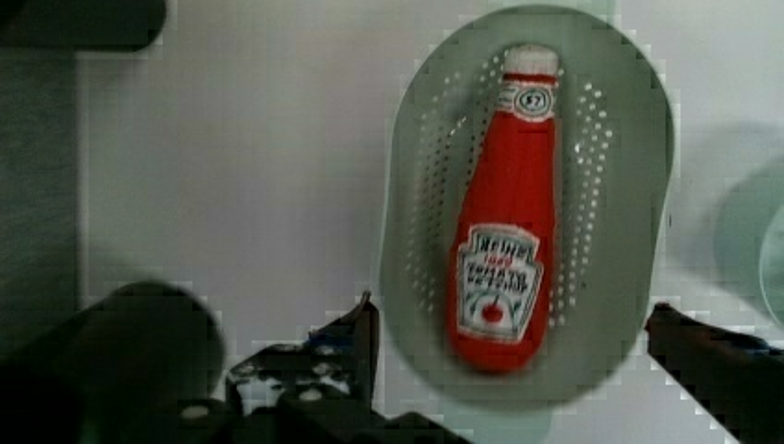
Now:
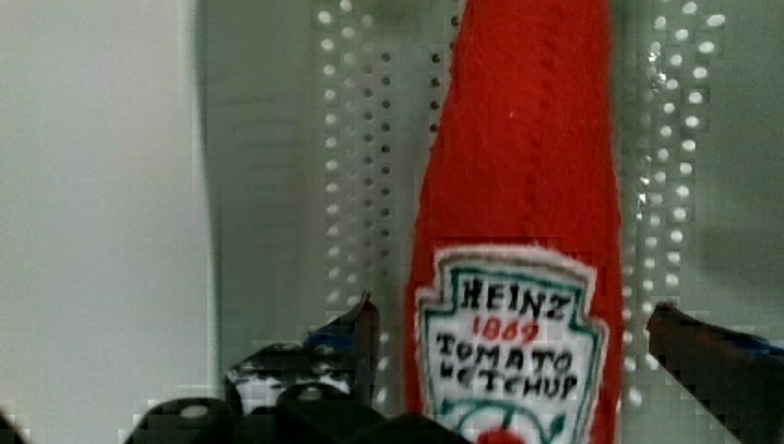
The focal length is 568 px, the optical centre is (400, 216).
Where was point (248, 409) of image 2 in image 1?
on the gripper
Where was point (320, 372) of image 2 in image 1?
on the gripper
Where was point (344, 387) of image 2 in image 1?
on the gripper
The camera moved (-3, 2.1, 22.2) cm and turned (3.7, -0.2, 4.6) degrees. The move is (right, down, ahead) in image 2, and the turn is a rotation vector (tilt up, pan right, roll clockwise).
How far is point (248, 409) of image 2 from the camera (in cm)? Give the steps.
Match in image 1: it moves with the camera, so can't triangulate
Estimated depth ≈ 11.1 cm
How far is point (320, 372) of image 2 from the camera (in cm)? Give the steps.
Match in image 1: it moves with the camera, so can't triangulate
Estimated depth ≈ 11.6 cm
